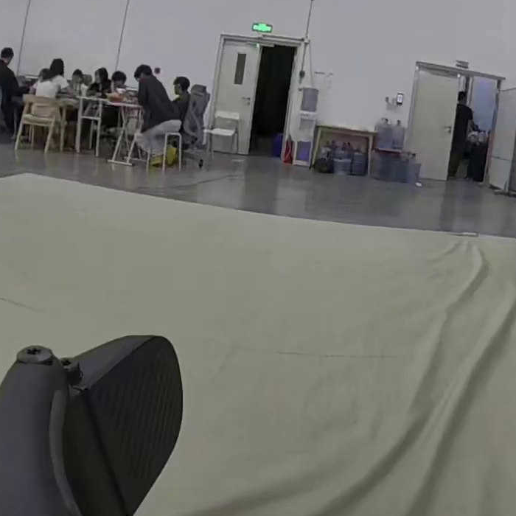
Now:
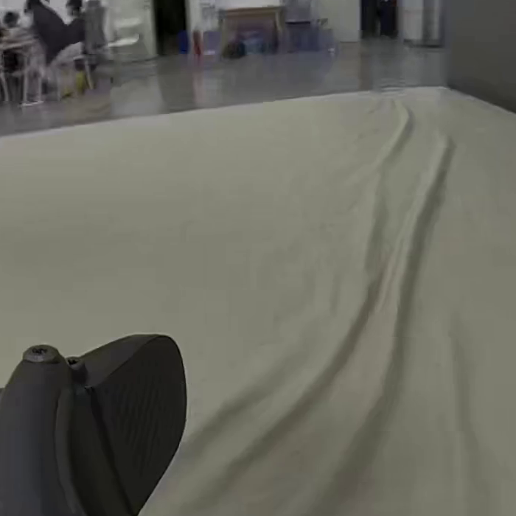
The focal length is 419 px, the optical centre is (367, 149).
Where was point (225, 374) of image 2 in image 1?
[246, 469]
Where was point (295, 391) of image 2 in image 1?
[316, 501]
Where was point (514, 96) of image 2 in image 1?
out of view
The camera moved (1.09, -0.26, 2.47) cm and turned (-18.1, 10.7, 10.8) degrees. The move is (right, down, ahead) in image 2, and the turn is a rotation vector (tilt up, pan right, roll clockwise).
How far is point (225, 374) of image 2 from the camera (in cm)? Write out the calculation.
Match in image 1: (246, 469)
Lens distortion: too large to triangulate
Estimated depth ≈ 38.8 cm
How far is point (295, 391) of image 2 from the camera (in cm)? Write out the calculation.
Match in image 1: (316, 501)
Lens distortion: too large to triangulate
Estimated depth ≈ 37.2 cm
